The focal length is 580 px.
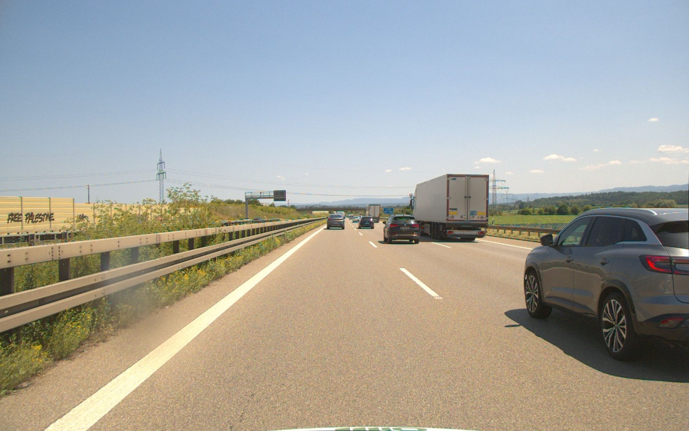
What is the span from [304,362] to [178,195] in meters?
10.3

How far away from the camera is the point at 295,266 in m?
17.7

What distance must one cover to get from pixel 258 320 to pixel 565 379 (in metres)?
4.53

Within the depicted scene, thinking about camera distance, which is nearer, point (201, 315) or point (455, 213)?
point (201, 315)

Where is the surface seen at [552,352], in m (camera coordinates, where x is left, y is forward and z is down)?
(-2.33, 6.66, 1.54)

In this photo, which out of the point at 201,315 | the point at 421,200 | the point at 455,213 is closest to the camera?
the point at 201,315

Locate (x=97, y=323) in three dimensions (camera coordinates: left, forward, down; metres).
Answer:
(3.17, 7.26, 1.33)

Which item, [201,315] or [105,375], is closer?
[105,375]

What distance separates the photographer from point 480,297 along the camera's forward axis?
441 inches

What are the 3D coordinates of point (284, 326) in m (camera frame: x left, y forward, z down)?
(0.92, 8.15, 1.53)

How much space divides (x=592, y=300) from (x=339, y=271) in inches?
382

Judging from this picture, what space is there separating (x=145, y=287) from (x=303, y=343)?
183 inches

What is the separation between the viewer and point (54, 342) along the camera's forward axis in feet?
20.7

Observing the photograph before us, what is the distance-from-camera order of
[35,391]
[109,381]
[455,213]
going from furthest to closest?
[455,213], [109,381], [35,391]

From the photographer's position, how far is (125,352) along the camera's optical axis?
6.57 meters

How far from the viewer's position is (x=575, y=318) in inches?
298

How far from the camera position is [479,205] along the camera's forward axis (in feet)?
113

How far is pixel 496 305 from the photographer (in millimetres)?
10106

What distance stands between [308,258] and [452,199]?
15.7 m

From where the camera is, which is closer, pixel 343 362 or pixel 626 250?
pixel 343 362

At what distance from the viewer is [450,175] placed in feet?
113

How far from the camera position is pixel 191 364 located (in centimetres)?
605

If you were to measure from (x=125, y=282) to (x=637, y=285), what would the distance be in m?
6.79
